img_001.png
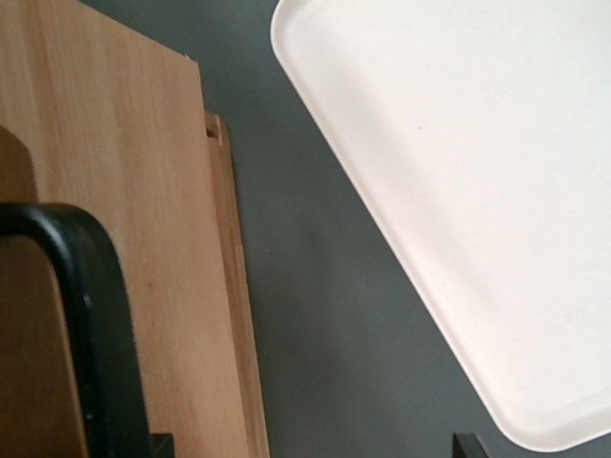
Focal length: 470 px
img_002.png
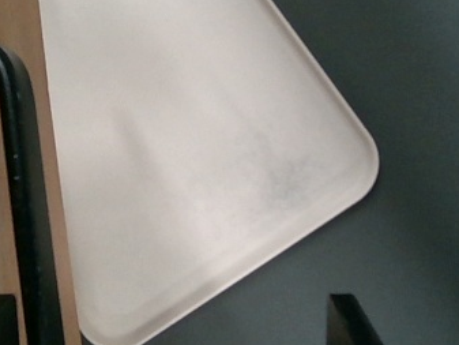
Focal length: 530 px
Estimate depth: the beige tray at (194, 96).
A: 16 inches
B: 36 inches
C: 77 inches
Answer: A
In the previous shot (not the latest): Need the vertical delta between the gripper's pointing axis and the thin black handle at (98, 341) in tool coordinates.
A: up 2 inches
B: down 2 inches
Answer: A
